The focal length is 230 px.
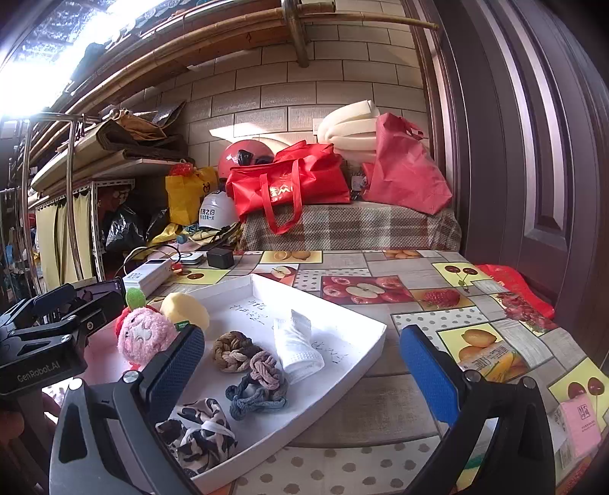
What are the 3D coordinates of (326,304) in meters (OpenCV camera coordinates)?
(0.031, 0.058, 0.287)

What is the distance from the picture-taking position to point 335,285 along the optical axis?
1.443 ft

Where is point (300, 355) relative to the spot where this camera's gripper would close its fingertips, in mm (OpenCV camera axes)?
(-3, 55, 78)

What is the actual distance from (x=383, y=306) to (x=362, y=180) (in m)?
0.625

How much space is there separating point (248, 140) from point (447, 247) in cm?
84.5

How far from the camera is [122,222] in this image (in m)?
0.829

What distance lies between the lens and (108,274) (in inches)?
34.08

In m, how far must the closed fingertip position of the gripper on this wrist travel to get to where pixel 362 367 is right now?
0.111

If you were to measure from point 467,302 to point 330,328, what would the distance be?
25.5 cm

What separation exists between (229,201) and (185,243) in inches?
9.49

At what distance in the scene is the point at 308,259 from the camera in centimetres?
59.0

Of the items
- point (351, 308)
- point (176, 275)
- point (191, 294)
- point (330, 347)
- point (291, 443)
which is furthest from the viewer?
point (176, 275)

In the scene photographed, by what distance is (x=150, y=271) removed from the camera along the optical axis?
418mm

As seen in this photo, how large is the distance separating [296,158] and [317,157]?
0.222ft

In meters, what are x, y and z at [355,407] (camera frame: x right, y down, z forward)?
(0.048, 0.135, 0.178)

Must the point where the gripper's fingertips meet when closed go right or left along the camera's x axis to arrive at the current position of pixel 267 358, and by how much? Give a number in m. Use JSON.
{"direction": "left", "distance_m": 0.033}

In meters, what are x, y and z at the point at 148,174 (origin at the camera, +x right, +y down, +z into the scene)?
(-0.794, -0.432, 0.972)

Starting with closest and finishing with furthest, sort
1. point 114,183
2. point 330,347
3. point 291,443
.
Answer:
point 291,443, point 330,347, point 114,183

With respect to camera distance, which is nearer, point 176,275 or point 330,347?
point 330,347

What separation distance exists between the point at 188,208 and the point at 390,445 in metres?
1.000

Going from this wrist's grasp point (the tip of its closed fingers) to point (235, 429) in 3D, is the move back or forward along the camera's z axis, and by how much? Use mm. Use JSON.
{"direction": "forward", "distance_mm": 22}

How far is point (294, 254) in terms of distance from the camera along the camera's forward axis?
619 mm

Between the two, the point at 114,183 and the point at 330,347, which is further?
the point at 114,183

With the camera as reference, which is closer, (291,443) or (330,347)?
(291,443)

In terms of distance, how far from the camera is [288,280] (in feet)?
1.536

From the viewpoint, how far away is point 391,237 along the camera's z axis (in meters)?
0.697

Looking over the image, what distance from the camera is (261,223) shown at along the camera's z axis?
778 mm
